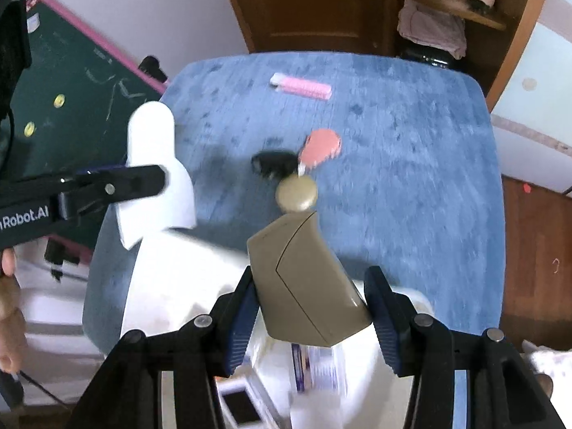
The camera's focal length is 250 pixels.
With two side-by-side cameras at this spot, which would have the smaller pixel offset between views: the black plug adapter or the tan wedge-shaped block located at x=307, y=282?
the black plug adapter
Subtracting the camera distance of the black plug adapter from that of the tan wedge-shaped block located at x=307, y=282, is the result negative or positive?
negative
Sliding a ruler held flat across the picture from its top edge downward, which of the tan wedge-shaped block located at x=307, y=282 or the black plug adapter does the ruler reach first?
the black plug adapter
